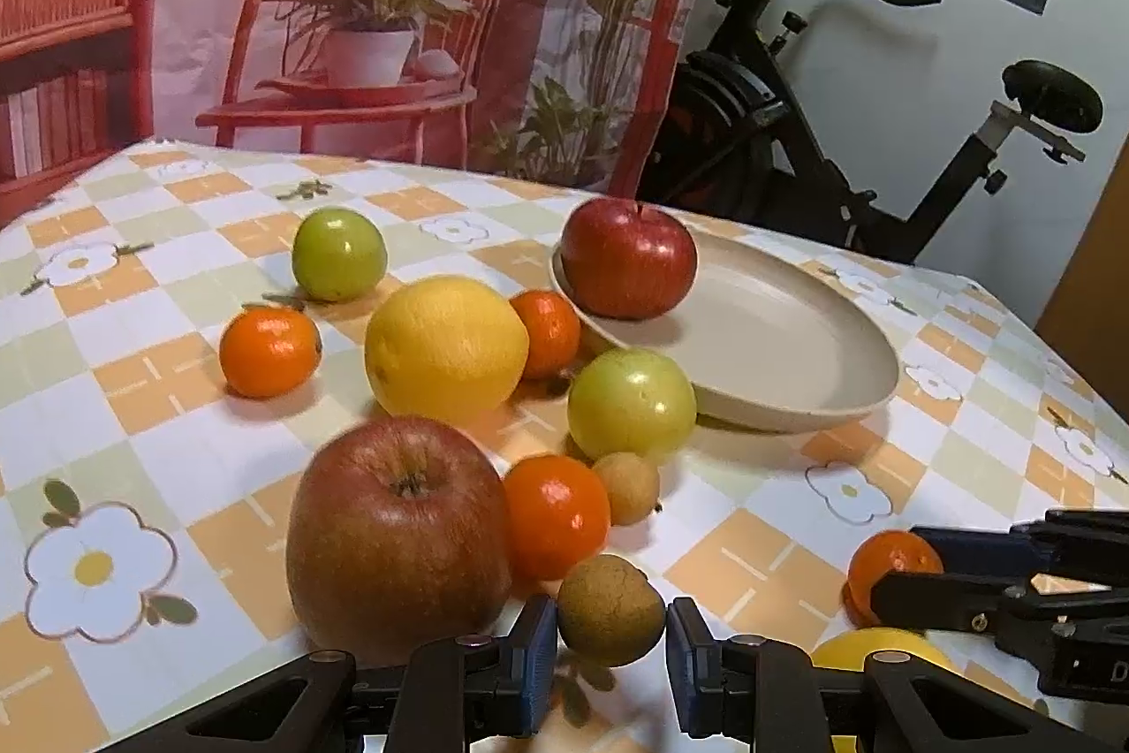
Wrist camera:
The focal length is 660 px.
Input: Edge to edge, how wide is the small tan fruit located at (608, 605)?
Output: around 1.0 inches
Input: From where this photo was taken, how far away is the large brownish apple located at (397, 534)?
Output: around 5.5 inches
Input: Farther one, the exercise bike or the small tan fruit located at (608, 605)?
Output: the exercise bike
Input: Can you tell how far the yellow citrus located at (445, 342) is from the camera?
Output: around 8.5 inches
